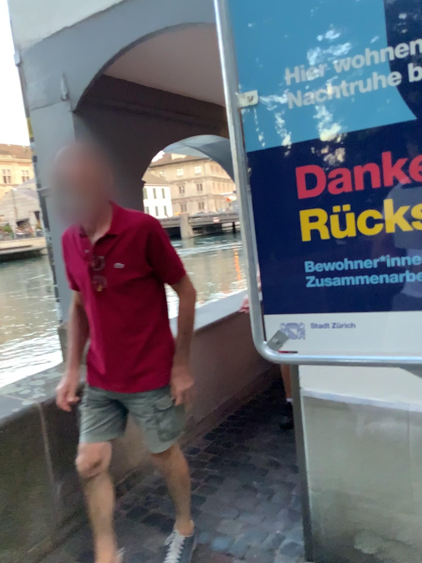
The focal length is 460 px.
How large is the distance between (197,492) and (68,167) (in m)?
1.74

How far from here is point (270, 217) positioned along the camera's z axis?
1100mm

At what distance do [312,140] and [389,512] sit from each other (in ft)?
4.44

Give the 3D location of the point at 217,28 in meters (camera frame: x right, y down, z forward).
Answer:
(0.02, -0.58, 1.10)

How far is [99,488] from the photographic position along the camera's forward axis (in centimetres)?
181

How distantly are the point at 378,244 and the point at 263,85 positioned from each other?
1.44ft

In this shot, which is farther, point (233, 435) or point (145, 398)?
point (233, 435)

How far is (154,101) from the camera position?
2734 mm

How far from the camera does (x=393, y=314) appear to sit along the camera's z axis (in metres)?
1.01

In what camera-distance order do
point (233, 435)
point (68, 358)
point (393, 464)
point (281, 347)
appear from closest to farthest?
point (281, 347), point (393, 464), point (68, 358), point (233, 435)

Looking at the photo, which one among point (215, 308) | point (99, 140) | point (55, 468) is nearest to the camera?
point (55, 468)

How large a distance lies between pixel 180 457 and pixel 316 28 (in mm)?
1561

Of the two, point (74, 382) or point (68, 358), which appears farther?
point (68, 358)

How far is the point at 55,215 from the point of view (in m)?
2.69

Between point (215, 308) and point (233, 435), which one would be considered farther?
point (215, 308)

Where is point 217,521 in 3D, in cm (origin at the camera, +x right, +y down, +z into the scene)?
(3, 114, 215)

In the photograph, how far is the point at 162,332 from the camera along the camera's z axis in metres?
1.72

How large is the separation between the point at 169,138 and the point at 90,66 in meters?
0.82

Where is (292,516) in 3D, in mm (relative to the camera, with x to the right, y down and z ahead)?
(378, 1110, 2135)

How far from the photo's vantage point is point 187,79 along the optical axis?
258 centimetres

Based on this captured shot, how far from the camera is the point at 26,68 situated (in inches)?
98.7

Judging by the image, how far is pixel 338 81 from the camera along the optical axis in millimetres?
983

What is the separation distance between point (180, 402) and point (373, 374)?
71 cm
